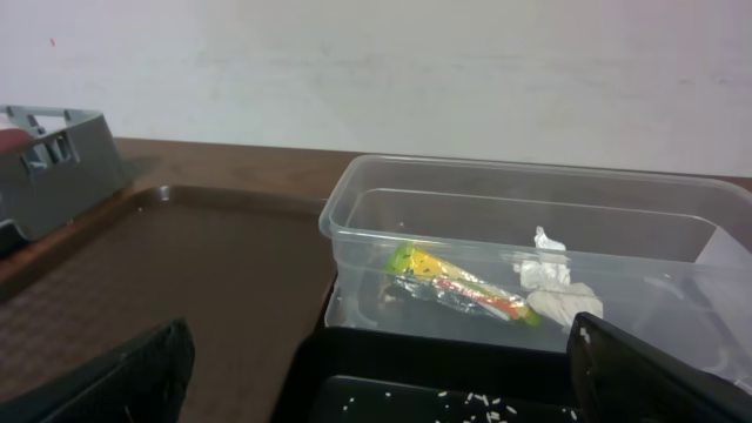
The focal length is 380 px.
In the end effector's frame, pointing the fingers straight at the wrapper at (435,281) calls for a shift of 2 in to the right and 4 in down.
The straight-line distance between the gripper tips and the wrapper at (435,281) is 8 in.
